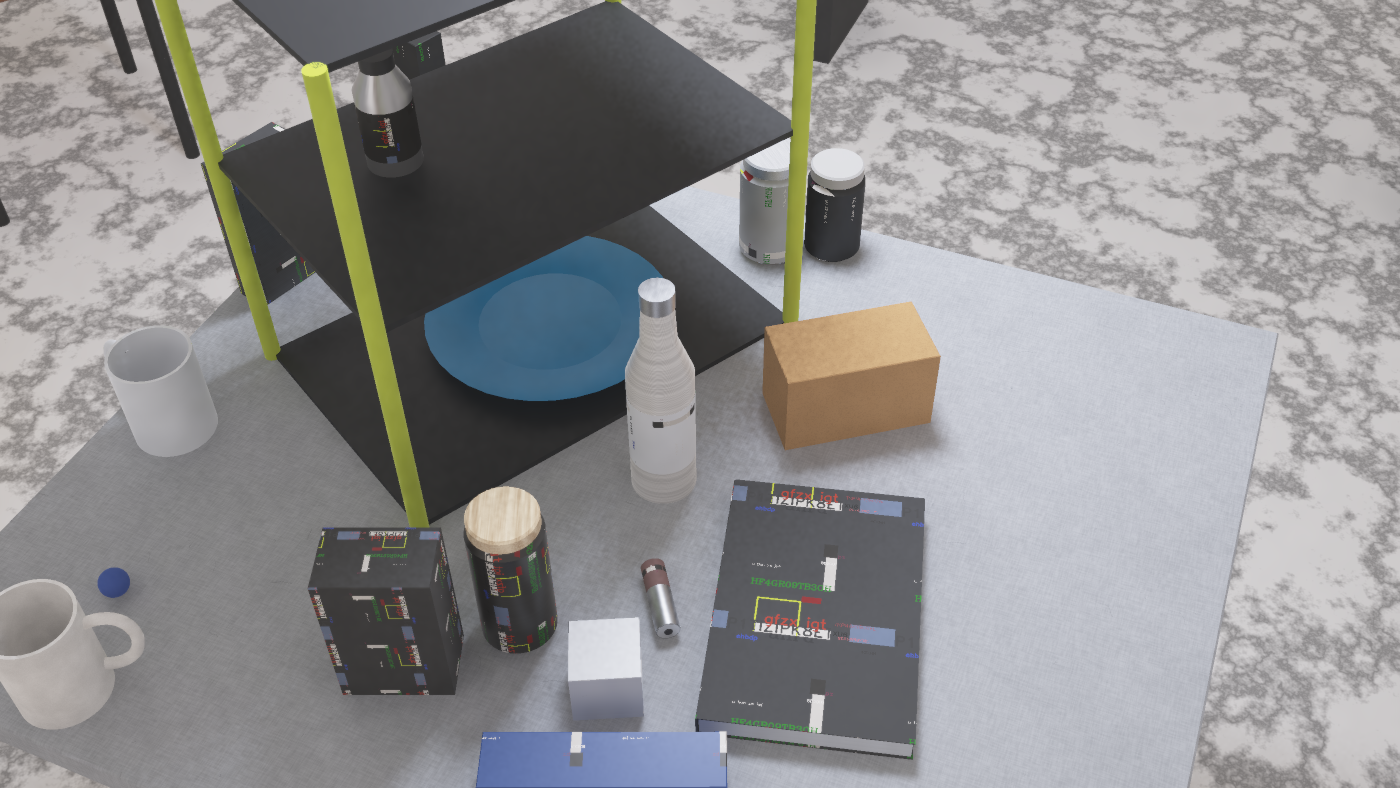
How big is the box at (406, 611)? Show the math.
True size ≈ 11.4 cm
Edges: (315, 611), (458, 611)
Size in the image = 458 − 315 = 143 px
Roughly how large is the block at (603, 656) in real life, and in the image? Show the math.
True size ≈ 7.8 cm
Edges: (602, 619), (607, 718)
Size in the image = √((607 − 602)² + (718 − 619)²) = 99 px
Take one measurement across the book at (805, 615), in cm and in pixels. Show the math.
True size ≈ 16.9 cm
Edges: (714, 604), (919, 629)
Size in the image = √((919 − 714)² + (629 − 604)²) = 207 px
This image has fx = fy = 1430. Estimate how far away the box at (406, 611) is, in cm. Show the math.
Distance from the camera = focal length × true size / size in the image = 1430 × 11.4 / 143 = 114.0 cm
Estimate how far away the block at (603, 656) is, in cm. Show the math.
Distance from the camera = focal length × true size / size in the image = 1430 × 7.8 / 99 = 112.7 cm
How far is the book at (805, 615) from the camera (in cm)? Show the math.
Distance from the camera = focal length × true size / size in the image = 1430 × 16.9 / 207 = 116.7 cm
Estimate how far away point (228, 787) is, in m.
1.10
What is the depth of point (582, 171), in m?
1.25
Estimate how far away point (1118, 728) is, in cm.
113.3
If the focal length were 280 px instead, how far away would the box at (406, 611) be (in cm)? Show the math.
Distance from the camera = focal length × true size / size in the image = 280 × 11.4 / 143 = 22.3 cm
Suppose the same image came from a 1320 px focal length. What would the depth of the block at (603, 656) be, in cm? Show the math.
Distance from the camera = focal length × true size / size in the image = 1320 × 7.8 / 99 = 104.0 cm
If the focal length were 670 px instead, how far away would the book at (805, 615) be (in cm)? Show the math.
Distance from the camera = focal length × true size / size in the image = 670 × 16.9 / 207 = 54.7 cm
